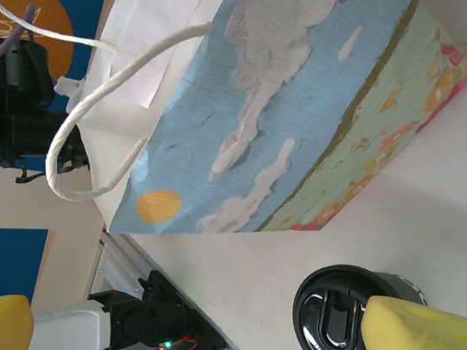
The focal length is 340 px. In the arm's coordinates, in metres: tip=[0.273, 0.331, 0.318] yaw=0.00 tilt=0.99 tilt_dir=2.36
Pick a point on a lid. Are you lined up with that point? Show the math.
Lid: pixel (331, 299)
Going straight down, the gripper lands at: (445, 268)
Gap right in the image ≈ -0.048 m
Gap up in the image ≈ -0.020 m
Image right, in the arm's axes = (cos(yaw), sin(yaw)) = (cos(0.00), sin(0.00)) = (1.000, 0.000)
Image up, in the arm's axes = (-sin(yaw), cos(yaw)) = (0.000, 1.000)
Move = gap right × image right + gap up × image up = -0.048 × (1.000, 0.000) + (-0.020) × (0.000, 1.000) = (-0.048, -0.020) m
New position = tip + move = (0.273, 0.331) + (-0.048, -0.020) = (0.225, 0.311) m
Distance to move = √((-0.048)² + (-0.020)²) = 0.052 m
Lined up (within 0.02 m)? 0.052 ≥ 0.02, so no
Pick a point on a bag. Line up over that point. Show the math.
Bag: pixel (273, 117)
Going straight down, the gripper lands at: (445, 268)
Gap right in the image ≈ -0.037 m
Gap up in the image ≈ 0.096 m
Image right, in the arm's axes = (cos(yaw), sin(yaw)) = (cos(0.00), sin(0.00)) = (1.000, 0.000)
Image up, in the arm's axes = (-sin(yaw), cos(yaw)) = (0.000, 1.000)
Move = gap right × image right + gap up × image up = -0.037 × (1.000, 0.000) + 0.096 × (0.000, 1.000) = (-0.037, 0.096) m
New position = tip + move = (0.273, 0.331) + (-0.037, 0.096) = (0.236, 0.427) m
Distance to move = √((-0.037)² + 0.096²) = 0.103 m
Lined up before the move (within 0.02 m)? 0.103 ≥ 0.02, so no
